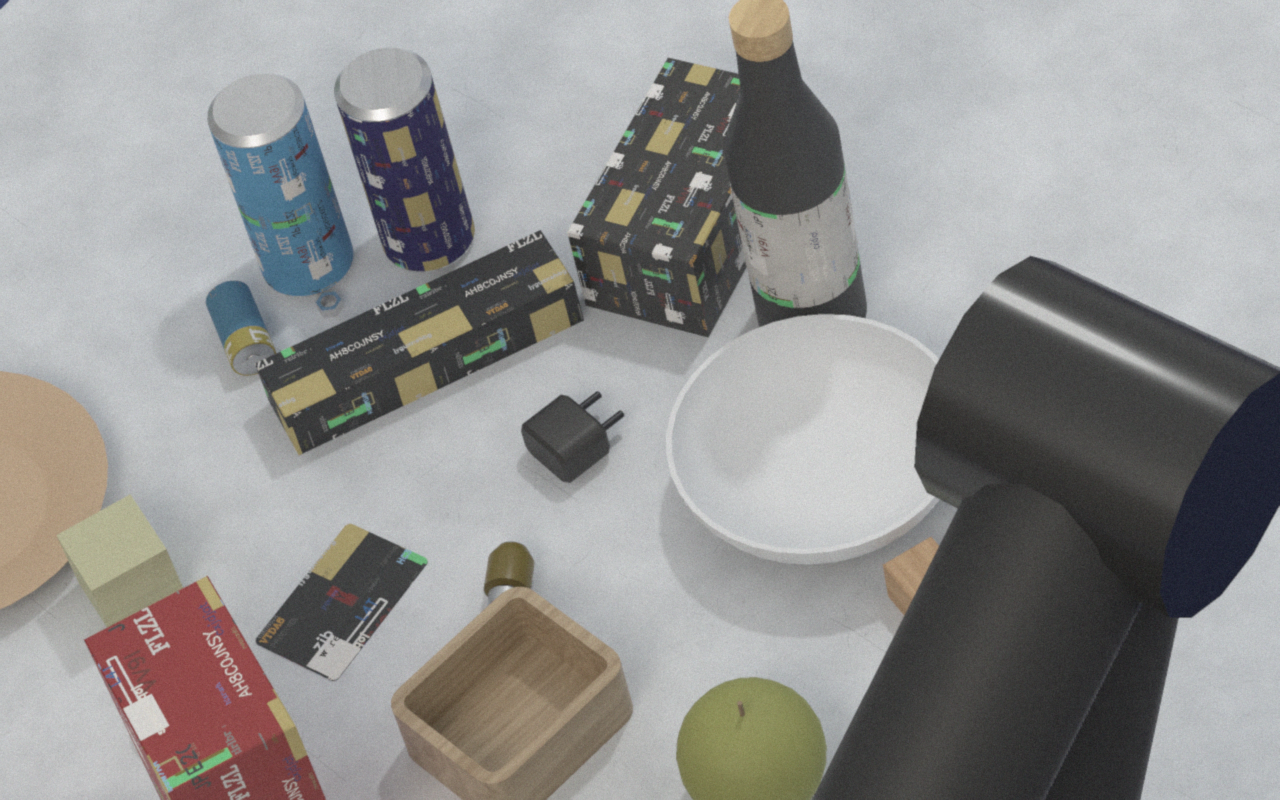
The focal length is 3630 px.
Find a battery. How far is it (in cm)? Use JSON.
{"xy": [239, 326], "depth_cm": 198.8}
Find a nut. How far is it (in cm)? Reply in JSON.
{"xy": [329, 299], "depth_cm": 202.1}
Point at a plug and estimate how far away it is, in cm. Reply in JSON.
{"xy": [508, 569], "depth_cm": 186.1}
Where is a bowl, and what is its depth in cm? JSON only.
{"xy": [804, 439], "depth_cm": 190.9}
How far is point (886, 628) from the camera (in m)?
1.833
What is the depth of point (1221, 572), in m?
1.360
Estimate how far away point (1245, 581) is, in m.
1.818
